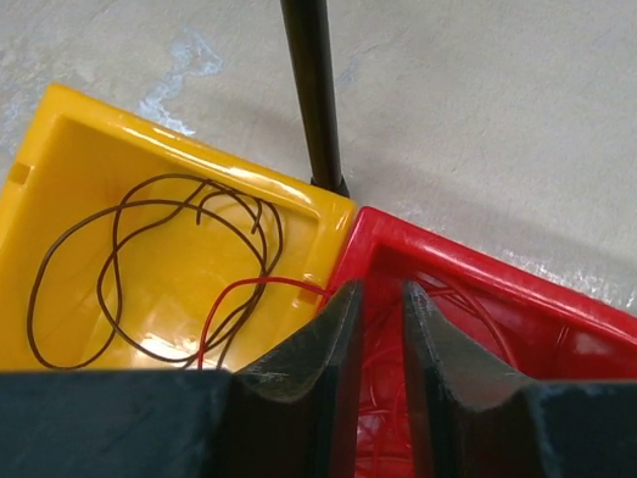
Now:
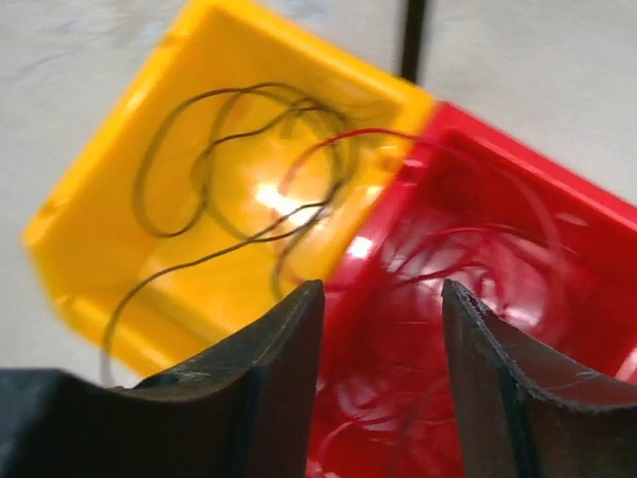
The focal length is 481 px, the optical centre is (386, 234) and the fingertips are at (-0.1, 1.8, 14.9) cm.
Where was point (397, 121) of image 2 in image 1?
[312, 238]
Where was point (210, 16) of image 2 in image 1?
[62, 130]
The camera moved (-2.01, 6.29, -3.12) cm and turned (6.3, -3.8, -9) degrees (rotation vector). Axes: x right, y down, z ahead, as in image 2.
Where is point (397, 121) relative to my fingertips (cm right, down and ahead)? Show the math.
Same point in image 1: (312, 238)
Lens distortion: small
Without the rotation = (312, 238) rotated by (-6.3, 3.8, 9) degrees = (340, 282)
Shift in y = 282 - 121 = 161 px
Pixels from centre = 282 - 234 = 48 px
Depth = (focal length × move down - pixels from centre × move ahead) / shift = (481 × 6.29 - 48 × (-3.12)) / 161 = (3025.49 - (-149.76)) / 161 = 3175.25 / 161 = 19.7 cm
Right of the camera = (x - centre x) × depth / focal length = (397 - 386) × 19.7 / 481 = 0.5 cm
Down from the camera = (y - centre y) × depth / focal length = (121 - 234) × 19.7 / 481 = -4.6 cm
Offset = (right, down, depth) - fingertips = (0.5, -4.6, 19.7) - (-0.1, 1.8, 14.9) = (0.6, -6.4, 4.8) cm
Would closing now pinch that exact spot? no
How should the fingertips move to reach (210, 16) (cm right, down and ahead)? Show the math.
Same point in image 1: (62, 130)
Lens distortion: small
Without the rotation = (62, 130) rotated by (-6.3, 3.8, 9) degrees = (127, 143)
Shift in y = 143 - 16 = 127 px
Pixels from centre = 143 - 234 = -91 px
Depth = (focal length × move down - pixels from centre × move ahead) / shift = (481 × 6.29 - (-91) × (-3.12)) / 127 = (3025.49 - 283.92) / 127 = 2741.57 / 127 = 21.6 cm
Right of the camera = (x - centre x) × depth / focal length = (210 - 386) × 21.6 / 481 = -7.9 cm
Down from the camera = (y - centre y) × depth / focal length = (16 - 234) × 21.6 / 481 = -9.8 cm
Offset = (right, down, depth) - fingertips = (-7.9, -9.8, 21.6) - (-0.1, 1.8, 14.9) = (-7.8, -11.6, 6.7) cm
Would closing now pinch that exact spot? no
